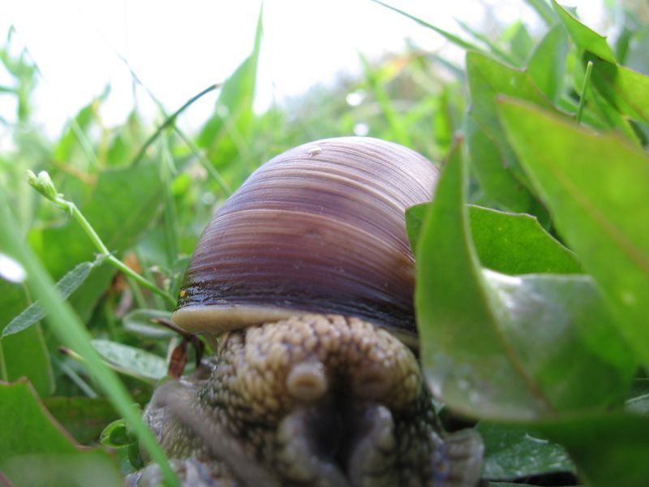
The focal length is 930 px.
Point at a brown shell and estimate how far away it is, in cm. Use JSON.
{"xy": [312, 239], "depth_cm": 11.3}
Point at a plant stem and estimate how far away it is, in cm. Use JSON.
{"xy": [108, 253], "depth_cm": 12.3}
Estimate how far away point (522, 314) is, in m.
0.092
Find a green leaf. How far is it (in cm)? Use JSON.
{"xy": [508, 328], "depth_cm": 9.2}
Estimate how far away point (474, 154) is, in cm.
15.0
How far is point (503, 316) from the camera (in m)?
0.092
